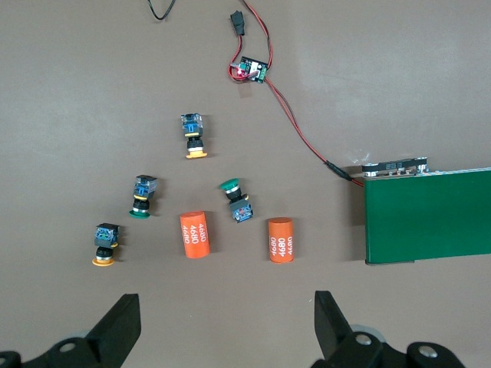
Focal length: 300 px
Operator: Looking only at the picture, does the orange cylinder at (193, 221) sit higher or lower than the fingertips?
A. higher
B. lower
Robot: A
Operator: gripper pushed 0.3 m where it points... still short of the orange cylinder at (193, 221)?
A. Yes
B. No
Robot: A
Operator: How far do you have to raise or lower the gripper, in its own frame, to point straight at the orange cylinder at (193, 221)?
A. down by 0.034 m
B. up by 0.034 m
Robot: A
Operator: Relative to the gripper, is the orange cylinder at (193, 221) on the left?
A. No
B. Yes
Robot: B
